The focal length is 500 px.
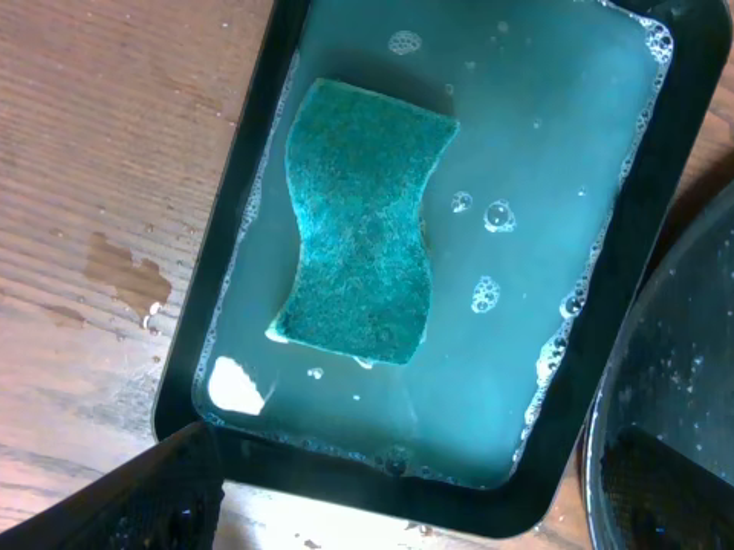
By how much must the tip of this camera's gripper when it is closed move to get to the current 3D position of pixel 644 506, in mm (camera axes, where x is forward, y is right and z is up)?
(-16, 38, -5)

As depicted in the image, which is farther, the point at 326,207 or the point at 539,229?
the point at 539,229

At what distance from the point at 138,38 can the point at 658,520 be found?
0.833ft

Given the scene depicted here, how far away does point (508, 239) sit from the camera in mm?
243

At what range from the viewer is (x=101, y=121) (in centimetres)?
23.1

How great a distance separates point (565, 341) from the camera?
0.830ft

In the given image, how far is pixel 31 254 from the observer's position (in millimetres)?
239

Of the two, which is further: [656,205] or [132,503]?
[656,205]

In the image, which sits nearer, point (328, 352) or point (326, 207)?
point (326, 207)

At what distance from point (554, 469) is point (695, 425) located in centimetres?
9.9

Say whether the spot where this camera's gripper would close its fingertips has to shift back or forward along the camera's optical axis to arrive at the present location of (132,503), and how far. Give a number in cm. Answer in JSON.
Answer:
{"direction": "back", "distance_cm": 2.4}

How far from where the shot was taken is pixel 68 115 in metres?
0.230

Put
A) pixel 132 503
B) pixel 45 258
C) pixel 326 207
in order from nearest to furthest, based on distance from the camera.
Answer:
1. pixel 132 503
2. pixel 326 207
3. pixel 45 258

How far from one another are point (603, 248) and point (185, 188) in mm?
206

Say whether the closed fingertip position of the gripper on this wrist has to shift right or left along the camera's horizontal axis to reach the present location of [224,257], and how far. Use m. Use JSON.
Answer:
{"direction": "left", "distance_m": 0.072}

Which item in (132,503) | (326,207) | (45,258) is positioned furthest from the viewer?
(45,258)

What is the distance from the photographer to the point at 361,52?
22.4 cm

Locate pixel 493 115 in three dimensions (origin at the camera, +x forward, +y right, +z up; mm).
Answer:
(232, 60, 76)

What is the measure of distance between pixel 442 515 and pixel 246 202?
0.576 feet

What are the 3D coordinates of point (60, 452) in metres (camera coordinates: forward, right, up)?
(0.256, -0.149, -0.087)

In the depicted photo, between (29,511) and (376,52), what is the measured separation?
279 millimetres

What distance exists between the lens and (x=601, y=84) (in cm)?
23.1

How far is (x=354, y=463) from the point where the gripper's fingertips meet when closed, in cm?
17.3

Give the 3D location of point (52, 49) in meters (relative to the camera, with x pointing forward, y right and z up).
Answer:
(0.225, -0.134, 0.097)

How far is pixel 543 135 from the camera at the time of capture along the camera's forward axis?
0.771 ft

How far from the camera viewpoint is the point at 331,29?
222 mm
